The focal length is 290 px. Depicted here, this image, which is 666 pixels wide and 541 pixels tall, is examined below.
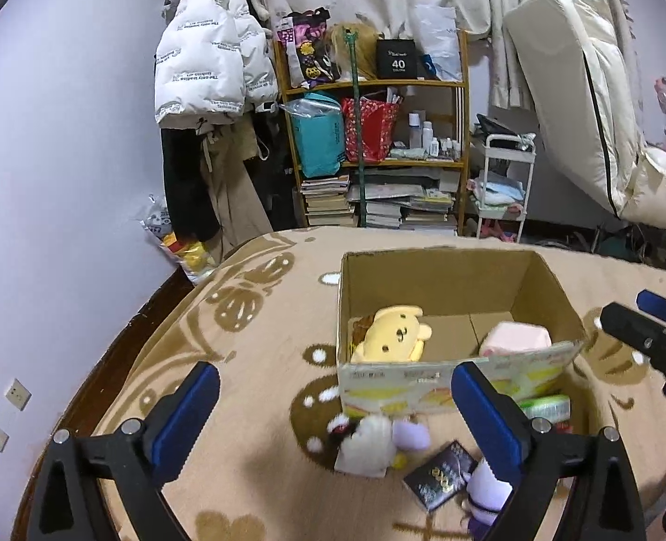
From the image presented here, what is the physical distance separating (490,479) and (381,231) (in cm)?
50.6

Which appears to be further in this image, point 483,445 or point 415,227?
point 415,227

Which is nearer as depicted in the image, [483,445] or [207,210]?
[483,445]

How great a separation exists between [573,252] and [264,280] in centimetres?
66.1

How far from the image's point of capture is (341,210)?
118.2cm

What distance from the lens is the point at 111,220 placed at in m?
0.86

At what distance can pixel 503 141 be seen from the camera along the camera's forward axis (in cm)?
78.2

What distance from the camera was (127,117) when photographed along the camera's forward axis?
0.83 m

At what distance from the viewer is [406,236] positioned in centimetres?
57.1

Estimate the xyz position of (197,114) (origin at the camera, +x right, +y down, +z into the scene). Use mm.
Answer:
(-382, -444, 662)

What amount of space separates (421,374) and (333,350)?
0.516 feet

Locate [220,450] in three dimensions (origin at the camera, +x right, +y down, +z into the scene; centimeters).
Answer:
(-12.3, 19.2, 24.9)

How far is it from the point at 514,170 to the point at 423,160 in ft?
1.53

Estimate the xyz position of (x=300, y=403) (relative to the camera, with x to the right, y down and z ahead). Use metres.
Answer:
(-0.037, 0.147, 0.294)

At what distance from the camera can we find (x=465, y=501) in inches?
7.16

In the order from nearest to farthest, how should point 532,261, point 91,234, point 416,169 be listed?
point 532,261, point 91,234, point 416,169

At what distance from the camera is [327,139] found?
992 millimetres

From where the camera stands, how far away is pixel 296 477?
0.742 ft

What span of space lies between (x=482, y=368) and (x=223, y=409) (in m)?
0.28

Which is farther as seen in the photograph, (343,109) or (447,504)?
(343,109)

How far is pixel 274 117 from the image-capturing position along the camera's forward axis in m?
1.12

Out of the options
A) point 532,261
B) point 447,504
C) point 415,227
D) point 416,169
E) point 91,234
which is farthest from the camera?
point 415,227

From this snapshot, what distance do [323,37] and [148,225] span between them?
0.99 metres
